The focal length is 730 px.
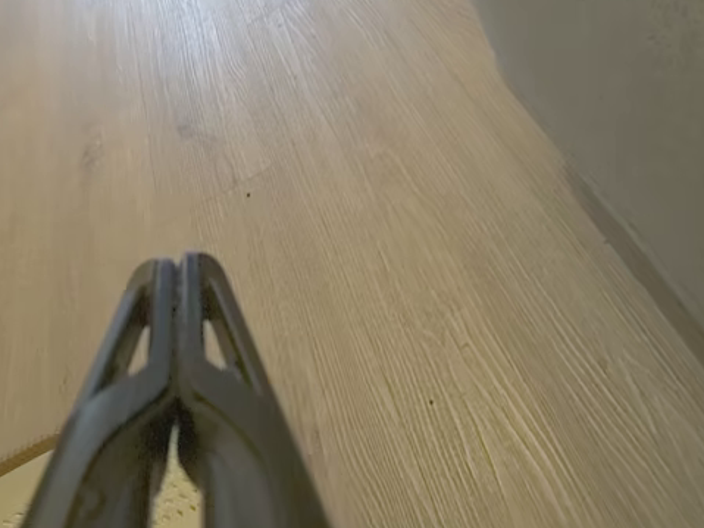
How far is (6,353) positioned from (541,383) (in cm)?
61.0

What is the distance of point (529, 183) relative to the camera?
682mm

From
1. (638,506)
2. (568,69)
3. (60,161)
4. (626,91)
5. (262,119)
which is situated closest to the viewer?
(626,91)

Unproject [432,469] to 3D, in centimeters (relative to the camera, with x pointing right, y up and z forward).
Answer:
(5.3, -14.6, 58.0)

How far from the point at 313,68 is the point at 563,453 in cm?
53.5

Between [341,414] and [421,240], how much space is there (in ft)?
0.568

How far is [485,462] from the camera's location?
0.569 m

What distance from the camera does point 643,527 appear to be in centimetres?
51.4

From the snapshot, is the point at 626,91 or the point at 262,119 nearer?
the point at 626,91

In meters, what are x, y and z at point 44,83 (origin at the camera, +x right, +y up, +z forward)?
(-0.547, 0.322, 1.211)

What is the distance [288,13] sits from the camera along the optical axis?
3.265 feet

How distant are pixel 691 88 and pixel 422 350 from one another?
384 mm

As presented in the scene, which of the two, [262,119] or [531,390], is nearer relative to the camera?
[531,390]

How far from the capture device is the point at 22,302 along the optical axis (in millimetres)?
889

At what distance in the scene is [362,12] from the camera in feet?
3.031

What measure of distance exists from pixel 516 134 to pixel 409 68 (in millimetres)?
170

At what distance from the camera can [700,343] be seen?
0.556 m

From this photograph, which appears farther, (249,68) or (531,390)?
(249,68)

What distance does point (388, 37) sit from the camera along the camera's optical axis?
87.3 cm

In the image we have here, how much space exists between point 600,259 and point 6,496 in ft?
1.576

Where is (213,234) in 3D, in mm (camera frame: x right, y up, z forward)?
(-152, 31, 810)

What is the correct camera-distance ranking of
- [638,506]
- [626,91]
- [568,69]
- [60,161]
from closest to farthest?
[626,91] < [568,69] < [638,506] < [60,161]

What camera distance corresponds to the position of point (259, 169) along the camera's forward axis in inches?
33.01
